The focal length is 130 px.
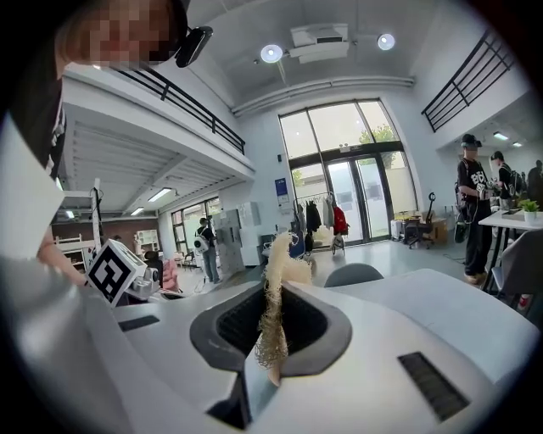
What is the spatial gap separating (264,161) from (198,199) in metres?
2.771

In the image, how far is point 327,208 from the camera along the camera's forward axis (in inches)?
111.96

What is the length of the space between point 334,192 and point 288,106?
306.9cm

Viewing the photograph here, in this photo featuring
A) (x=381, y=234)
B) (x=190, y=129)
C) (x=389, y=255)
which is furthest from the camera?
(x=381, y=234)

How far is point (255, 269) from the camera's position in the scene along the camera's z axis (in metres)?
3.085

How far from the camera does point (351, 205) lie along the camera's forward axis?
3.178m

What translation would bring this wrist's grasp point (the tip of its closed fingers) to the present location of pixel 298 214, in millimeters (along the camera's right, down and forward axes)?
(630, -135, 3132)

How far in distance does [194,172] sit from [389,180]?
5.210 metres

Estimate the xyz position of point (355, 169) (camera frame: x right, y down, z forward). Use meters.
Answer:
(2.310, -1.361, 3.121)

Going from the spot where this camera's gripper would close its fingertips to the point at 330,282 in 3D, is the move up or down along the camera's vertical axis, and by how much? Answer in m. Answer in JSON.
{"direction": "down", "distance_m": 0.253}

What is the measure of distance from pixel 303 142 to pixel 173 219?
229.38 inches

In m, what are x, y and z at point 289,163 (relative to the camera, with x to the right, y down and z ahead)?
(0.464, -1.618, 3.569)

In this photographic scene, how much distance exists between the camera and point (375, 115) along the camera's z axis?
2.738 m

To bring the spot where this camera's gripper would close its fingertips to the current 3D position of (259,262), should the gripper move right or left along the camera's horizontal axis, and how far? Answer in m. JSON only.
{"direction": "left", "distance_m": 0.378}

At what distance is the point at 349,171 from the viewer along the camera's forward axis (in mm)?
3193

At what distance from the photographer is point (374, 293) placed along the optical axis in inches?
15.01

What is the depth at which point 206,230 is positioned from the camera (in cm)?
319.3

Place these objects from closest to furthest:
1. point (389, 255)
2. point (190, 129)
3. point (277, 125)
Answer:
point (190, 129) → point (389, 255) → point (277, 125)

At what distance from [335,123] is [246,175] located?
3.195 metres

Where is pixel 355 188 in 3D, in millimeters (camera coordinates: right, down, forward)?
(2260, -815, 3131)

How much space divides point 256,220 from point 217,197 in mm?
1791

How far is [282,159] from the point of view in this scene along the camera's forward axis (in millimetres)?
3442

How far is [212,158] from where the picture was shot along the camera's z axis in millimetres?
2058

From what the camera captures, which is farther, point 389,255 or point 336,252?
point 336,252

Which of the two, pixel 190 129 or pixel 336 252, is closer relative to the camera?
pixel 190 129

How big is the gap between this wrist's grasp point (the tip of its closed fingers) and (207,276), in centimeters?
382.1

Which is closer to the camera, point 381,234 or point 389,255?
point 389,255
